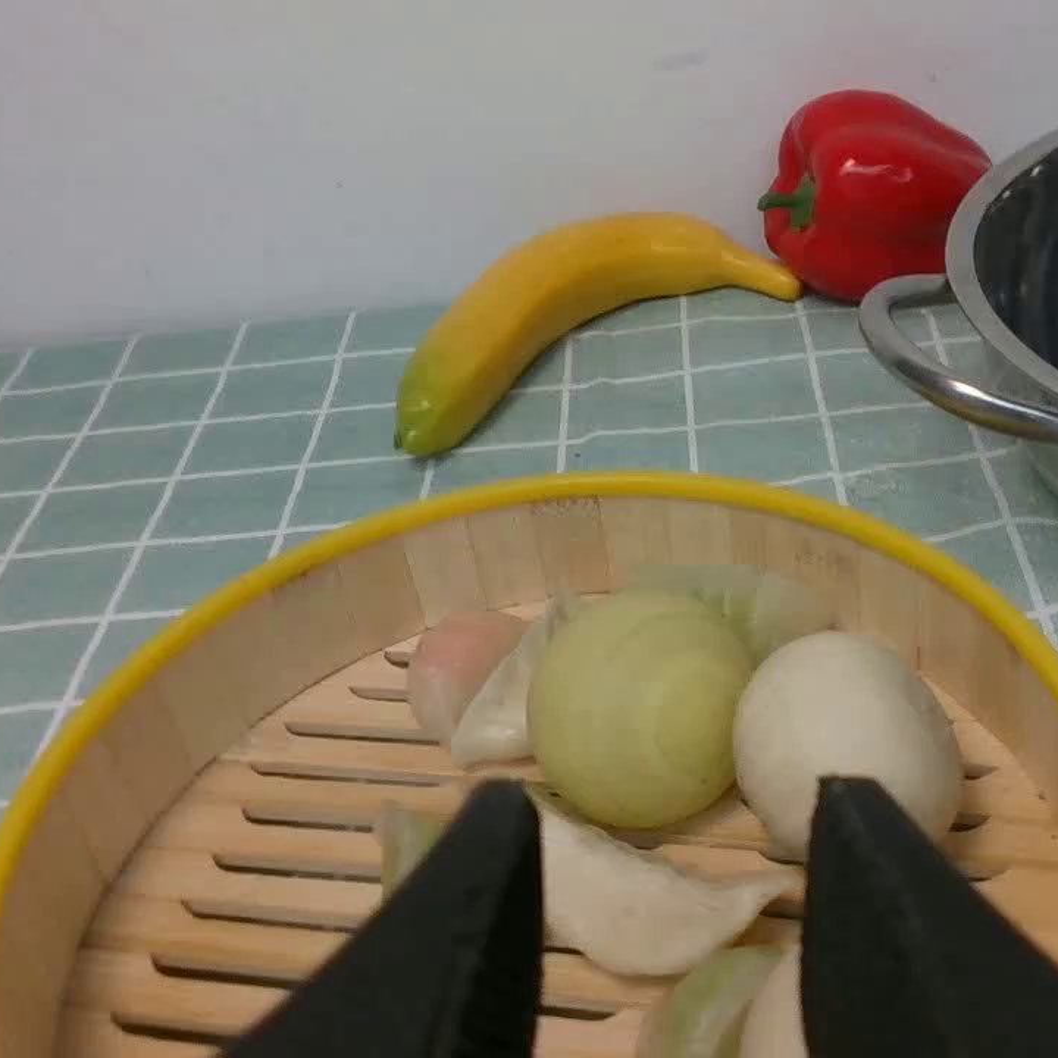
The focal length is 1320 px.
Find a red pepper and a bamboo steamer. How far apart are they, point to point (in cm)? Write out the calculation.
Red pepper: pixel (877, 171), depth: about 48.0 cm
Bamboo steamer: pixel (178, 872), depth: about 30.0 cm
Difference in the image plane: about 28.2 cm
Depth difference = 48.0 - 30.0 = 18.0 cm
Total distance = sqrt(difference in the image plane^2 + depth difference^2) = sqrt(28.2^2 + 18.0^2) = 33.5 cm
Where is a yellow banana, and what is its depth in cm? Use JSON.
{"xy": [622, 259], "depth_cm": 52.2}
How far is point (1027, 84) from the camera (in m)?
0.528
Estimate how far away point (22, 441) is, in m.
0.508
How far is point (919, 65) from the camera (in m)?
0.522
